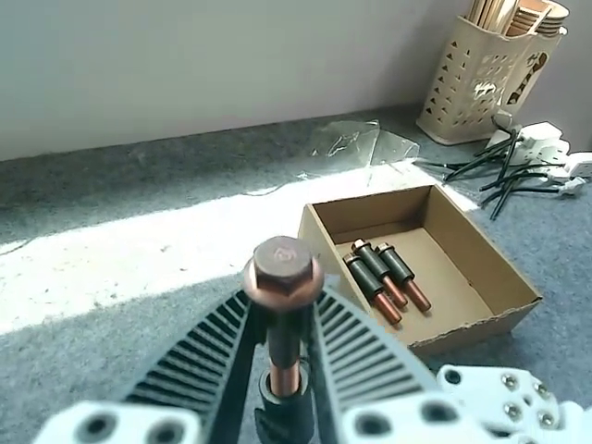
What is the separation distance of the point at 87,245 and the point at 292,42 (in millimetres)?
328

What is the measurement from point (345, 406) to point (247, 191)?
0.400 metres

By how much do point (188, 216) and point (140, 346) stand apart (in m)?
0.146

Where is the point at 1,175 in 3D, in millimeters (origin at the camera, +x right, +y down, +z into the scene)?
(-301, -46, 426)

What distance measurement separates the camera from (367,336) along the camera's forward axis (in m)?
0.092

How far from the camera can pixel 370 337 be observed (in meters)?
0.091

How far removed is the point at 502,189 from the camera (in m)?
0.532

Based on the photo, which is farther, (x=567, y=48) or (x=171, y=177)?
(x=567, y=48)

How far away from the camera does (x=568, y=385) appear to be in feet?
1.133

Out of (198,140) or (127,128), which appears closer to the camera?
(127,128)

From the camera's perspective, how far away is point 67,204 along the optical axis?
0.411 meters

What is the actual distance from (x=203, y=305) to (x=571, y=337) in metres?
0.333

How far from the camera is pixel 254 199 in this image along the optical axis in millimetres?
458

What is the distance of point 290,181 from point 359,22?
0.228 m

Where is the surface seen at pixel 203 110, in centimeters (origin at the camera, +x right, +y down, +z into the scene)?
(-11.4, -13.5, 51.2)

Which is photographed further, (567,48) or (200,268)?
(567,48)

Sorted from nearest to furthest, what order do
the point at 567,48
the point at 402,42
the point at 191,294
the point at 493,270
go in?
the point at 191,294, the point at 493,270, the point at 402,42, the point at 567,48

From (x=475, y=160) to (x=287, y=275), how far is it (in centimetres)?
51.2

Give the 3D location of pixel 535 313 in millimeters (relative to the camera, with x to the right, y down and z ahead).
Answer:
(227, 88, 397)

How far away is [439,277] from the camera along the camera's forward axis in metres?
0.411

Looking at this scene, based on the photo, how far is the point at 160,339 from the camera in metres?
0.321

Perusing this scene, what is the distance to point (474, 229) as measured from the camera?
1.299 feet

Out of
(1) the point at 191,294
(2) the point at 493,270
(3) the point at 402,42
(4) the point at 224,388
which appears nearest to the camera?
(4) the point at 224,388
